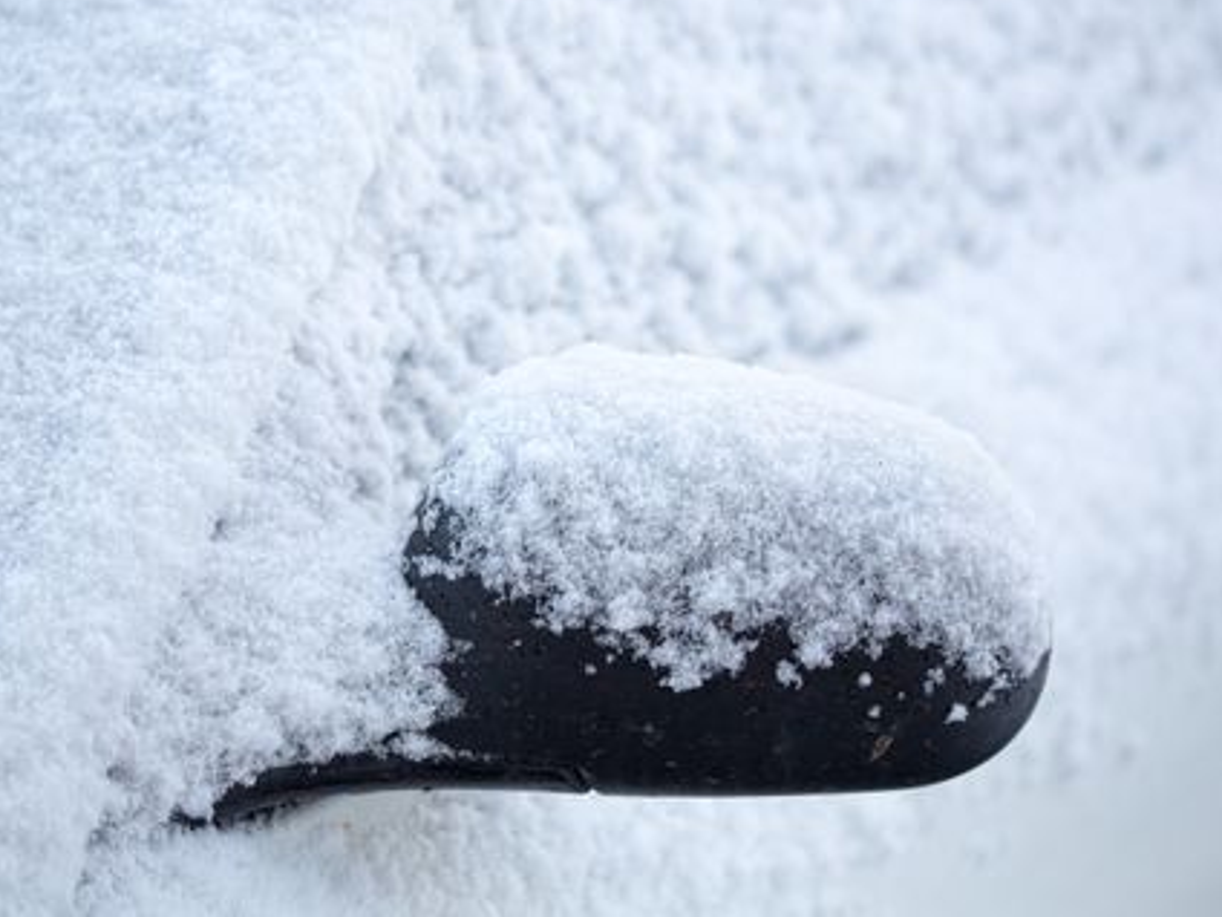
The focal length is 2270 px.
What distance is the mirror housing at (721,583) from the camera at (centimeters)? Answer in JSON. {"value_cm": 68.2}
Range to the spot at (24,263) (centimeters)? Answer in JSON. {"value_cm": 74.1}
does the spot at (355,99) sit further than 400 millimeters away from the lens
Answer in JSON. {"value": true}
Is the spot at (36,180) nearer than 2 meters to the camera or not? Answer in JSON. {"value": true}
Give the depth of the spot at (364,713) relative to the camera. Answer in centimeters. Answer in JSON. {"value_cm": 71.9}
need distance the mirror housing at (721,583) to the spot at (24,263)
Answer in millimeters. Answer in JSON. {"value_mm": 253}
